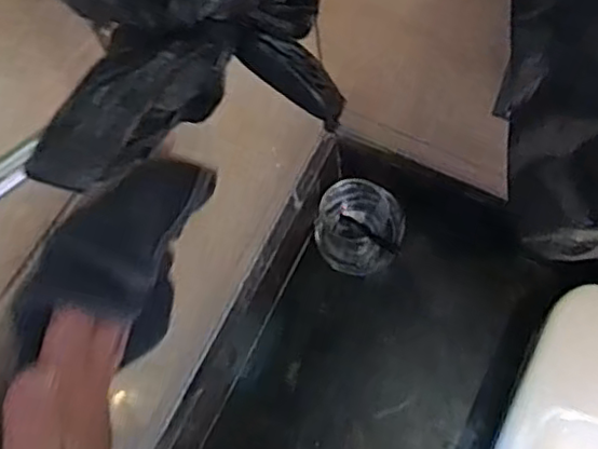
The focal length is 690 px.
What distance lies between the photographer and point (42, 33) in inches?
12.47

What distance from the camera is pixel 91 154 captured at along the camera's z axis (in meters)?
0.249

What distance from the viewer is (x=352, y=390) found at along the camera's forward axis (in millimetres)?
782

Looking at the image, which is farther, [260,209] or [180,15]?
[260,209]

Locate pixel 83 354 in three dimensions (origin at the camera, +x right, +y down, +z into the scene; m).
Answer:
(-0.114, 0.068, 0.410)

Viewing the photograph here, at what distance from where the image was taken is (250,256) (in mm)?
720

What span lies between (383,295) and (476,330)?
4.38 inches

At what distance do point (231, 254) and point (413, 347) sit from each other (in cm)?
24.3

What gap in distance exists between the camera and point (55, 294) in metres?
0.405

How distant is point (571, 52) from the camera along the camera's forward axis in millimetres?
403

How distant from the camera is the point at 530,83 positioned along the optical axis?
443 mm

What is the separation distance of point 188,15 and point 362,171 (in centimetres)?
59.4

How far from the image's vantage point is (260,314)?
2.679ft

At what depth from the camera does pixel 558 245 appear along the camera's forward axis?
1.810 ft

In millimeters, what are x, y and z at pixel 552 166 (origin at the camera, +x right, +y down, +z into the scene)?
(188, -43, 490)

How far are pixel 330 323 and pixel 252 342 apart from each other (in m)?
0.090

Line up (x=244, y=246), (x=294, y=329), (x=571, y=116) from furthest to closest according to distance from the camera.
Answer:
(x=294, y=329) > (x=244, y=246) > (x=571, y=116)

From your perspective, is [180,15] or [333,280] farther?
[333,280]

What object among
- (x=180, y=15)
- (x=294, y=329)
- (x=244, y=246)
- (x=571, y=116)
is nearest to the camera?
(x=180, y=15)

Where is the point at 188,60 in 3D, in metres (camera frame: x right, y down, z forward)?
(-0.039, -0.060, 0.254)

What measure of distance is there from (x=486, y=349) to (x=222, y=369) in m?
0.289

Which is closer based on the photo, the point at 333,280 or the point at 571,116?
the point at 571,116

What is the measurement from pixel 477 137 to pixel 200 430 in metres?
0.415
